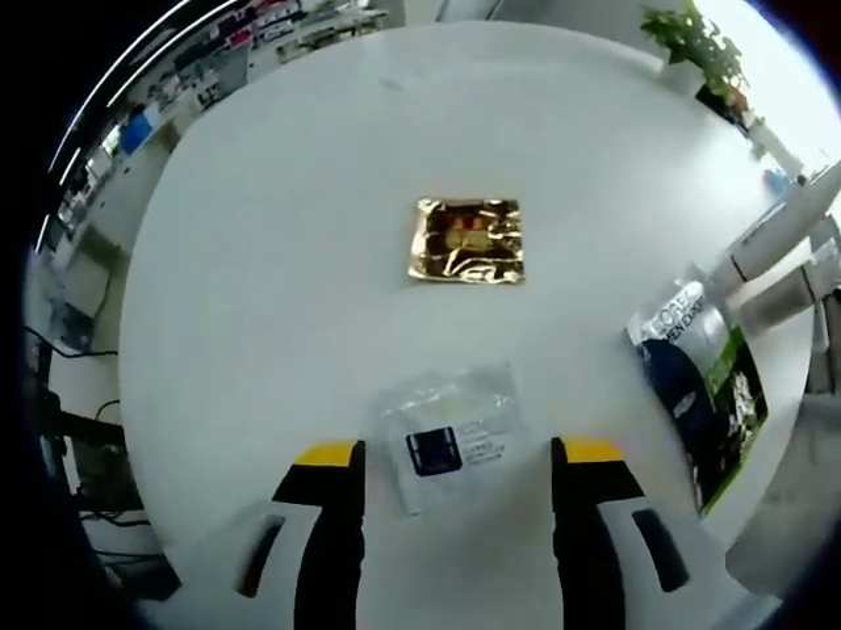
Edge to edge, the gold foil packet spans 6.4 cm.
Seen from the camera, the gold foil packet lies at a depth of 15.6 cm.
